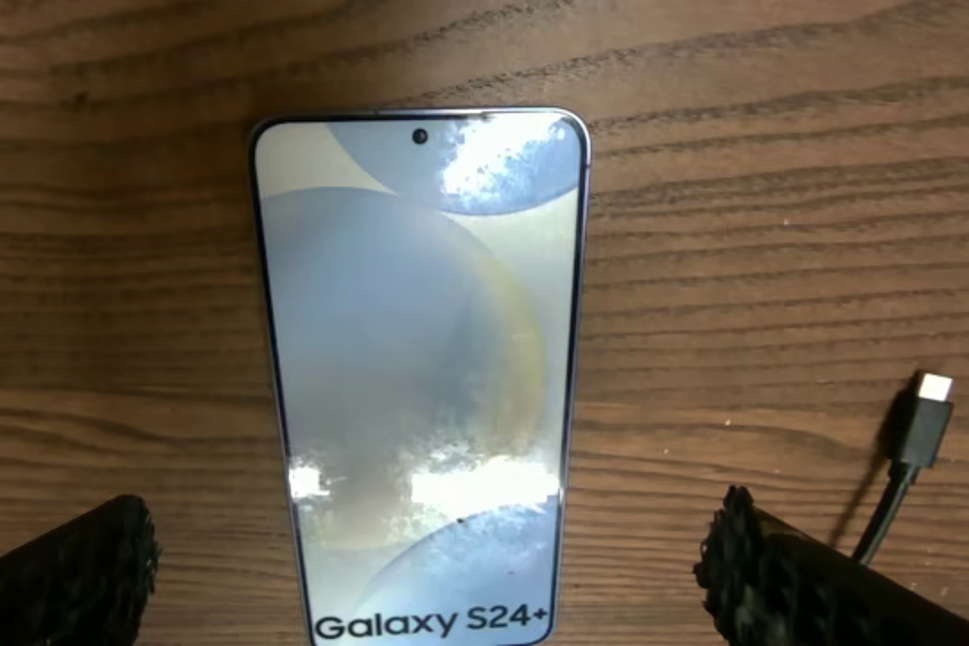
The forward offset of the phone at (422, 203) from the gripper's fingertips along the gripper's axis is 6.6 centimetres.
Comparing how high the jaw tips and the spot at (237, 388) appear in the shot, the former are lower.
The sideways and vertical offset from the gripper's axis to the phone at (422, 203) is 0.4 centimetres left and 3.7 centimetres up.
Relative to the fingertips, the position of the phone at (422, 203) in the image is higher.
